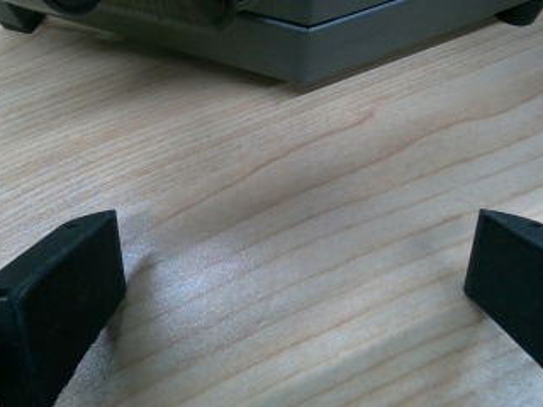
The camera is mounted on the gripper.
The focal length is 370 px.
Looking through the camera, the point at (228, 226) is about 13.6 centimeters away.
Comparing how far the point at (26, 165) and the point at (168, 287) are from the camera, the farther is the point at (26, 165).
Measured in 3D, the distance from the point at (228, 226) to the point at (284, 26) is 7.9 centimeters.
The range from the camera to the point at (189, 268) is 12.8 centimeters.
Seen from the camera, the point at (38, 290) lies at a depth of 6.0 centimeters.
From the point at (233, 307) to the point at (189, 268) it is 2.1 centimeters.
